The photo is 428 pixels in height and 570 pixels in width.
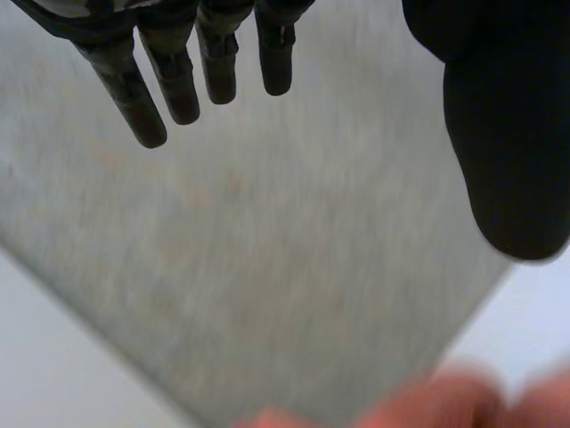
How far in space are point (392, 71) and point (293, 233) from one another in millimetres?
302

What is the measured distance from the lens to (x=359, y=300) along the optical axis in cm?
53.0

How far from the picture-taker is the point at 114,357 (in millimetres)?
527

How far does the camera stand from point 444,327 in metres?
0.521

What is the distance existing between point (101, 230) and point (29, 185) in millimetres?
144

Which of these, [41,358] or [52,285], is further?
[52,285]

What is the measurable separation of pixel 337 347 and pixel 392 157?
0.996 feet

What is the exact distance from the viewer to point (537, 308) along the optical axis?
41.3cm

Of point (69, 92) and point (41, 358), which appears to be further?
point (69, 92)

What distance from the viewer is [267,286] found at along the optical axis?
53.7 centimetres

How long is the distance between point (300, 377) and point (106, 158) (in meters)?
0.462

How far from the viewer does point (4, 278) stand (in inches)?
20.78

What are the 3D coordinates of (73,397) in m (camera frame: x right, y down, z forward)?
(-0.284, 0.241, 0.462)

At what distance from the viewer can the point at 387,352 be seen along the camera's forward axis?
0.522 metres

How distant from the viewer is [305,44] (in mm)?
566

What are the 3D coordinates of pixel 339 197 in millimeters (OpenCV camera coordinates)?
(83, -30, 543)

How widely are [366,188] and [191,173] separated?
27.6 centimetres

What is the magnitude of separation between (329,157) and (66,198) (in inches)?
16.90

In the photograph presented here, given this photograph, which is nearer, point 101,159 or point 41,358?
point 41,358

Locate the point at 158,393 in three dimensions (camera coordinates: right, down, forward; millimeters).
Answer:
(-193, 266, 523)

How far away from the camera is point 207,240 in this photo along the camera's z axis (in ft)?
1.794
